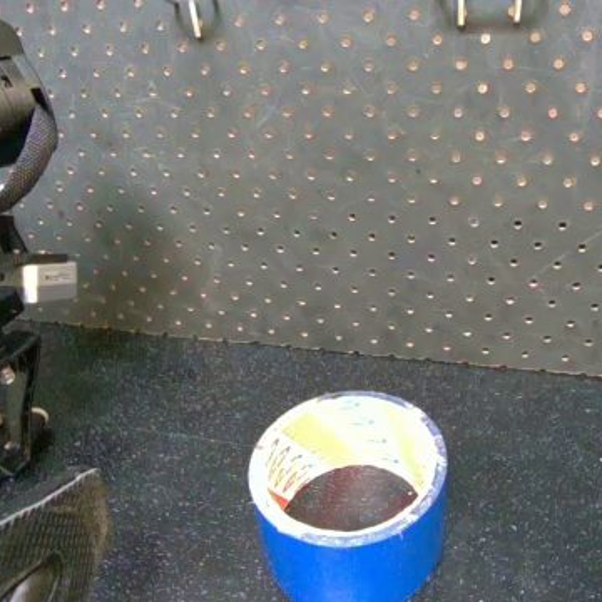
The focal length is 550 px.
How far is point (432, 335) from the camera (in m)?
0.38
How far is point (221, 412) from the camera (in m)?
0.35
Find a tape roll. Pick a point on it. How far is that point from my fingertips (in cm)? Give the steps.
Where the fingertips would meet: pixel (360, 474), depth ~ 9.9 cm
Tape roll: pixel (348, 460), depth ~ 30.3 cm
Ahead = object depth - fingertip depth = 30.3 - 9.9 = 20.4 cm
Right of the fingertips ~ -0.6 cm
Down from the fingertips ~ 5.5 cm
Distance = sqrt(ahead**2 + right**2 + down**2) = sqrt(20.4**2 + (-0.6)**2 + 5.5**2) = 21.1 cm
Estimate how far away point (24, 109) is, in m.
0.26
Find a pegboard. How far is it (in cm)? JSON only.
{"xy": [567, 193], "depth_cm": 31.5}
